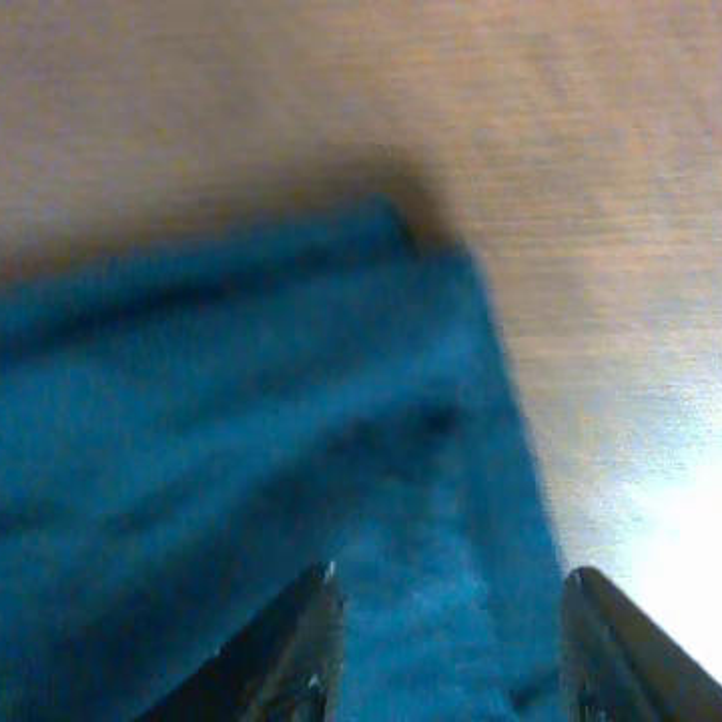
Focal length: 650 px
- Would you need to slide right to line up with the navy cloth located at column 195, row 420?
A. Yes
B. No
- B
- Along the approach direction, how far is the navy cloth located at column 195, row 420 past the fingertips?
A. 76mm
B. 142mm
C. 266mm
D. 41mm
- A
